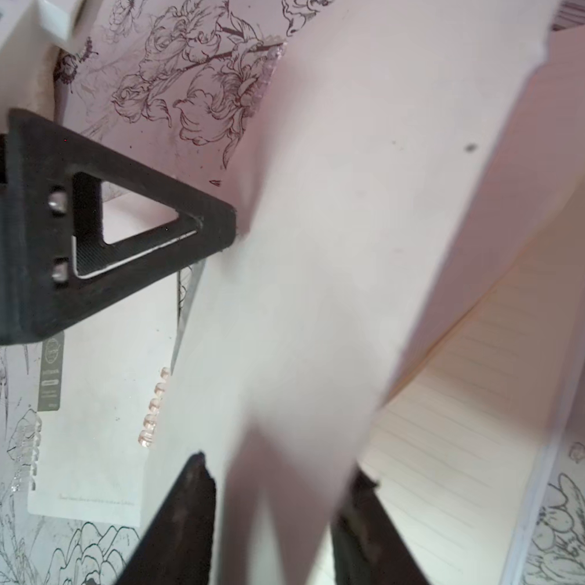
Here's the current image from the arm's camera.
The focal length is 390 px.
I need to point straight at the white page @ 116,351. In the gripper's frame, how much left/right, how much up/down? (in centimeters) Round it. left 11 / down 10
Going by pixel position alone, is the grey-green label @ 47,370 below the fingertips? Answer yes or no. no
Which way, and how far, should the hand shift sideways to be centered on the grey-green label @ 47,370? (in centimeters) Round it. left 18
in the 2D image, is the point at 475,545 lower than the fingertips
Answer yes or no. yes
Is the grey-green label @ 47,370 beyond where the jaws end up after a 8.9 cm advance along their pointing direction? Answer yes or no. yes
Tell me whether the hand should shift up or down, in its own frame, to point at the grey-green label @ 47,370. down
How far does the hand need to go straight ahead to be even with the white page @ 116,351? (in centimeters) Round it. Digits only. 16
